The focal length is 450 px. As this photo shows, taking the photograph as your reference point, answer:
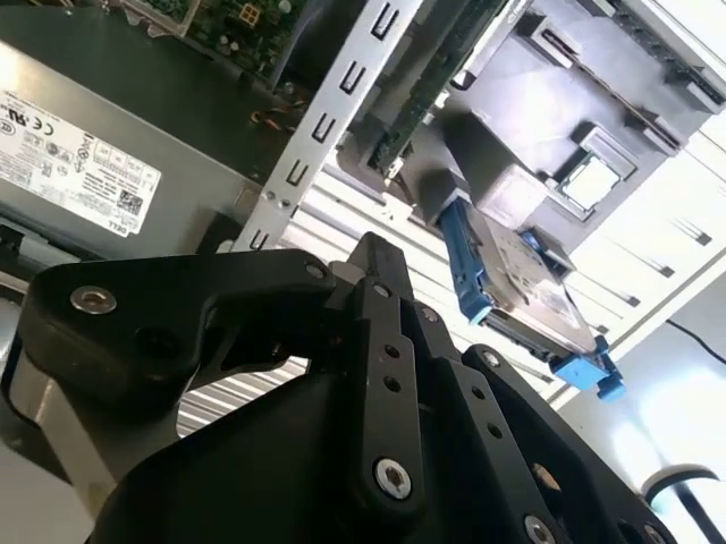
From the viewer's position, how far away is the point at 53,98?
18.7 cm

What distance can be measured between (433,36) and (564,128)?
12.0cm

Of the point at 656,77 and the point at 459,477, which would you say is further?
the point at 656,77

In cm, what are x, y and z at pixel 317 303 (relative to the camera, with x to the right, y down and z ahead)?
(-1.1, 0.8, 10.7)

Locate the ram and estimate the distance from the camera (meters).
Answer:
[433, 83], 0.266 meters

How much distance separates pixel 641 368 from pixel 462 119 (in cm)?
151.5

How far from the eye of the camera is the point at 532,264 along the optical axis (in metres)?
0.333

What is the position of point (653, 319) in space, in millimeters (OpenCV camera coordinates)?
(288, 47, 438)

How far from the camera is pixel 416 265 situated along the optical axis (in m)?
0.410

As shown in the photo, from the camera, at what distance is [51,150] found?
199 mm

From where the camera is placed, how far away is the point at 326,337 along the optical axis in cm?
10.9

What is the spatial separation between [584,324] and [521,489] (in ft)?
0.859

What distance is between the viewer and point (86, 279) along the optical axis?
0.074 metres

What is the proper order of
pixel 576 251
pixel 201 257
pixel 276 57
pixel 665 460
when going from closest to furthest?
pixel 201 257 → pixel 276 57 → pixel 576 251 → pixel 665 460

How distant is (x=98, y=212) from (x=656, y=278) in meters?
0.451

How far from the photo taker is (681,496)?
1864mm

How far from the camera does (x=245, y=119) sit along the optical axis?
0.858 feet

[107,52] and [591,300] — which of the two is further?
[591,300]
